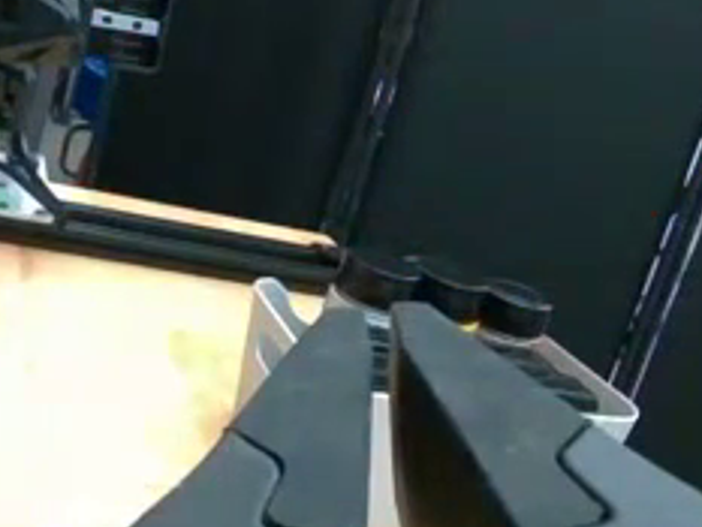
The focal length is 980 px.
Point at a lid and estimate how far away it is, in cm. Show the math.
Location: (375, 278)
Edges: (339, 270), (414, 291)
Size in pixels = sqrt((414 - 339)**2 + (291 - 270)**2) = 78 px
Real size ~ 4.5 cm
Depth = focal length * real size / size in pixels = 980 * 4.5 / 78 = 56.5 cm
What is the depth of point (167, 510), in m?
0.06
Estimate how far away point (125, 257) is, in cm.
77.5
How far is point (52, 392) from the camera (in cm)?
53.9
